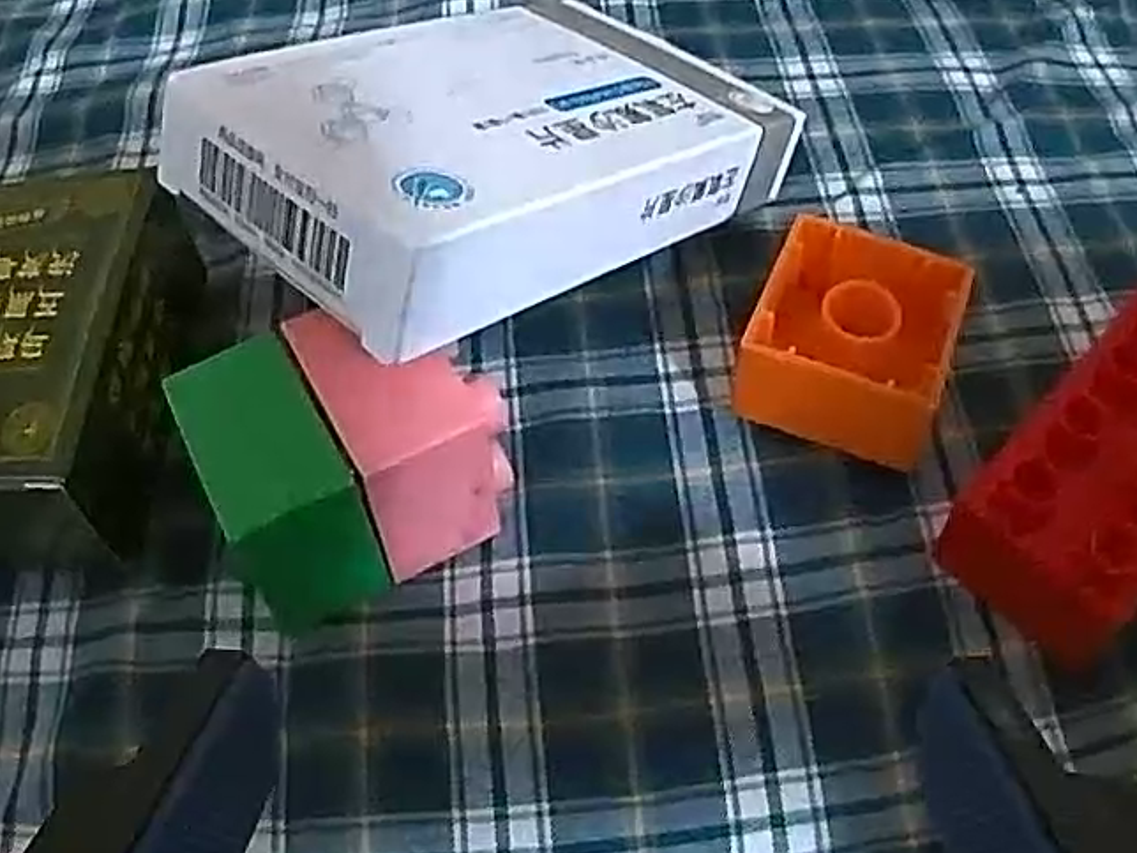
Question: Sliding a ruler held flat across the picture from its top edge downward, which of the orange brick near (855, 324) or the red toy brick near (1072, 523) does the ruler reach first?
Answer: the orange brick

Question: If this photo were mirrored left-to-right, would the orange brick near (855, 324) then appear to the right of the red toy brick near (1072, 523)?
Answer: yes

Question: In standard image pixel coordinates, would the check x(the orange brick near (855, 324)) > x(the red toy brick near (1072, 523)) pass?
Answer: no

